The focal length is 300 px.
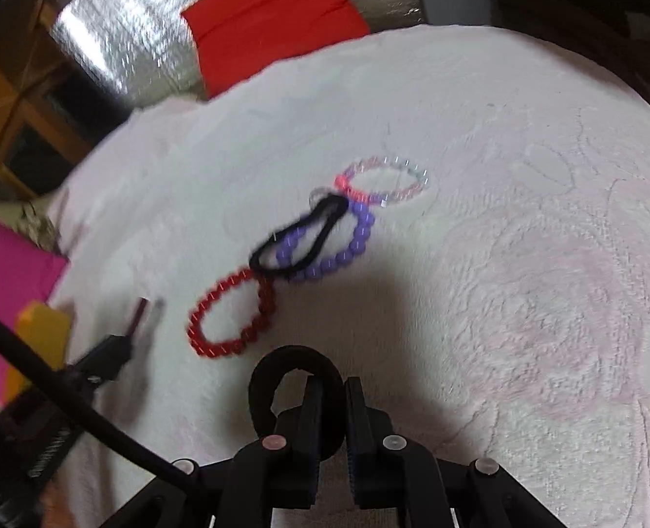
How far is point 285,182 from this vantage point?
0.230m

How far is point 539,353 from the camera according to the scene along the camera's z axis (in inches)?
4.23

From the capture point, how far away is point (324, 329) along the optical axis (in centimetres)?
15.3

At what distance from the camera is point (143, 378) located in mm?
186

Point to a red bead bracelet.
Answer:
[232,315]

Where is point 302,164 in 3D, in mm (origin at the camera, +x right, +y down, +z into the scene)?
(-18, -81, 235)

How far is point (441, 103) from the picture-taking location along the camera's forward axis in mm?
228

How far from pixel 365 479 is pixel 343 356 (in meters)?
0.082

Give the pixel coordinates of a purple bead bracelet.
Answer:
[345, 254]

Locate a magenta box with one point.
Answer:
[2, 265]

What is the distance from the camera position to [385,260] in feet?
0.534

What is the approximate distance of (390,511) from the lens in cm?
9.4

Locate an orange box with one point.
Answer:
(39, 332)

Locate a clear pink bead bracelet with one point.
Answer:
(387, 179)

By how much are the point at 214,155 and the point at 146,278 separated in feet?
0.537

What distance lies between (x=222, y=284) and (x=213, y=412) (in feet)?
0.275

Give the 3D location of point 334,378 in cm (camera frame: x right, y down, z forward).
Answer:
(0.4, 4.6, 11.6)

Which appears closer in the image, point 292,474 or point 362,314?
point 292,474

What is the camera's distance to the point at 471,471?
0.188 ft

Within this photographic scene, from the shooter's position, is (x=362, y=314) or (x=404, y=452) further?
(x=362, y=314)

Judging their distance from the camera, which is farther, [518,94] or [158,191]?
[158,191]

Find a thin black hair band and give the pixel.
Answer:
(300, 240)

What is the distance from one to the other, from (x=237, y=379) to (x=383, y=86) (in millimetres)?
304
